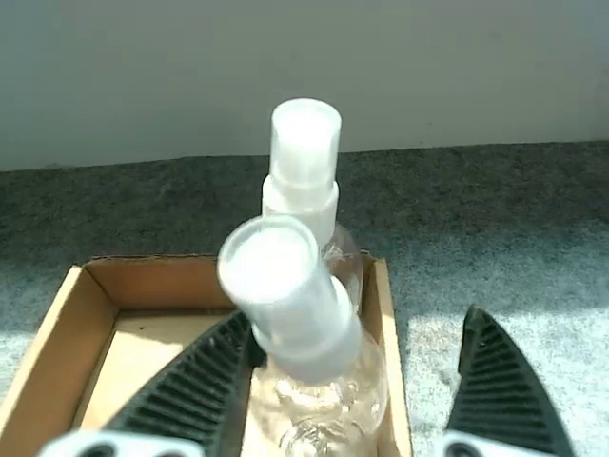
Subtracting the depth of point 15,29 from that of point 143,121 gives 5.0 cm.
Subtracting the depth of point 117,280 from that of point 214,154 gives 10.6 cm.
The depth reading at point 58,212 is 29.9 cm.
